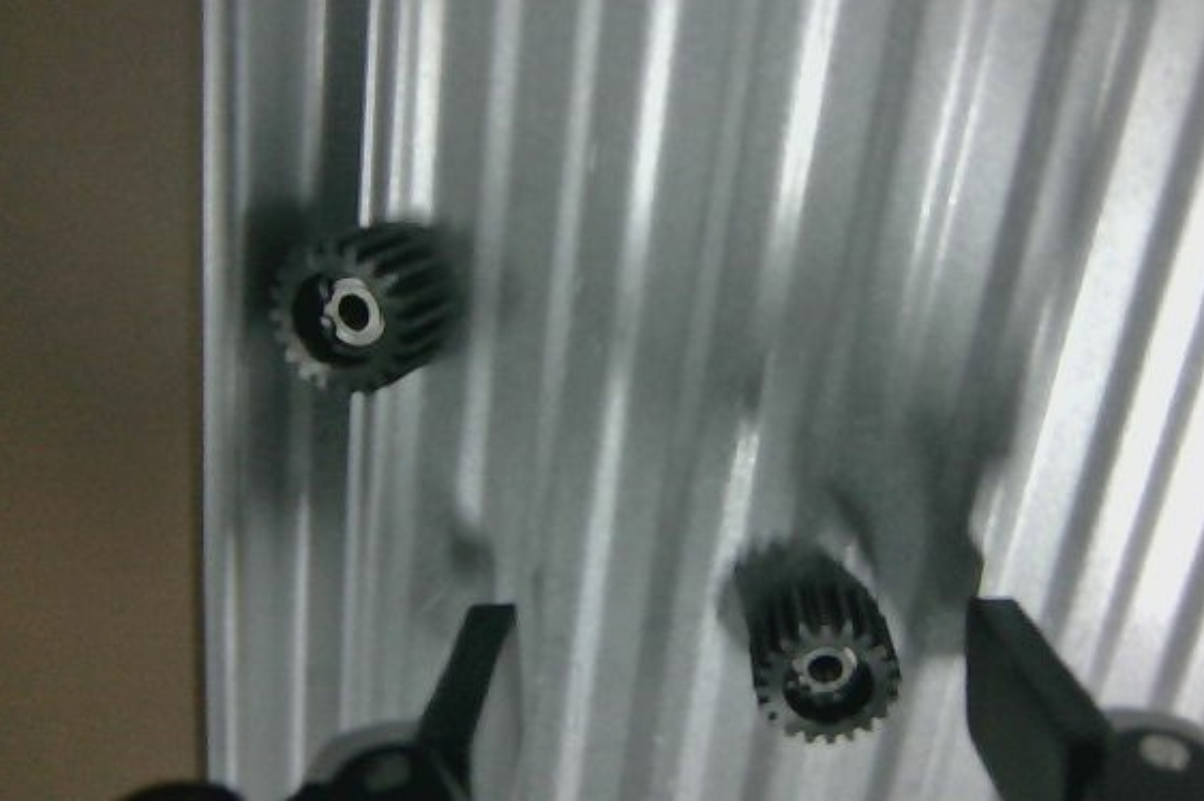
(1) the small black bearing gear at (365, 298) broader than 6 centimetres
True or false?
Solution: False
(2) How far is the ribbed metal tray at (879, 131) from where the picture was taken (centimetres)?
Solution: 13.4
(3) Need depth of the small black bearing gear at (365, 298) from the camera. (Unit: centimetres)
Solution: 13.2
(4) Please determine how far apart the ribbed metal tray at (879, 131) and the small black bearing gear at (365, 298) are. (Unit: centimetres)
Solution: 7.2
